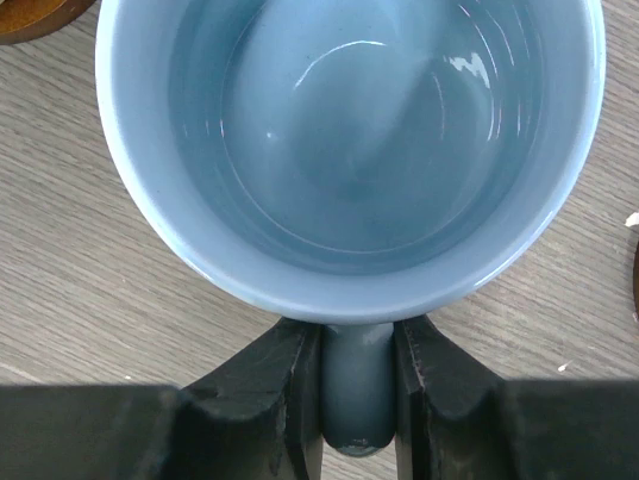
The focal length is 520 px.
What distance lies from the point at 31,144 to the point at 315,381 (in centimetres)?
15.3

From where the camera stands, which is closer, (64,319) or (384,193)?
(384,193)

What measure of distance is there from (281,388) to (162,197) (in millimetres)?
44

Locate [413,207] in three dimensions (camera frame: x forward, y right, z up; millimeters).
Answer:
(166, 31, 11)

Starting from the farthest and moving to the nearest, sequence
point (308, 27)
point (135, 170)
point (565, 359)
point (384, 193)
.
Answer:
point (565, 359)
point (384, 193)
point (308, 27)
point (135, 170)

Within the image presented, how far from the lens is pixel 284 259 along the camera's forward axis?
11.4 centimetres

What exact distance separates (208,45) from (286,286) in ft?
0.21

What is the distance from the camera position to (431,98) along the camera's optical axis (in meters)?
0.16

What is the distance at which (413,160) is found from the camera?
6.56 inches

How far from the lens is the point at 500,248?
0.09 meters

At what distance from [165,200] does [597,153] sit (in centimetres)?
15.2

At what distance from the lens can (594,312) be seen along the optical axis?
18.5 cm

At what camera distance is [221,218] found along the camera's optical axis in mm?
112

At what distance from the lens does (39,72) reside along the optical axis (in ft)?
0.64

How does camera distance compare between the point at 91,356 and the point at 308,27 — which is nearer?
the point at 308,27

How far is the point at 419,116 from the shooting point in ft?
0.54

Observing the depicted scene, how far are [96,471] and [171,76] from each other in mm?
92

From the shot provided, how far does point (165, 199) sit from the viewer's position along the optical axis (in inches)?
3.89

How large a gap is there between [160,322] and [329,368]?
0.371 feet

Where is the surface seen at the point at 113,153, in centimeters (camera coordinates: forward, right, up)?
(9.6, -3.7, 1.6)

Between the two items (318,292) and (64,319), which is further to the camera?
(64,319)

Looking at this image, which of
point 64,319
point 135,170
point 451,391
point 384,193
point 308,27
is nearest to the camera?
point 451,391

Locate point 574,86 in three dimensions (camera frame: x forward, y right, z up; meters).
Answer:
(0.089, 0.046, 0.028)
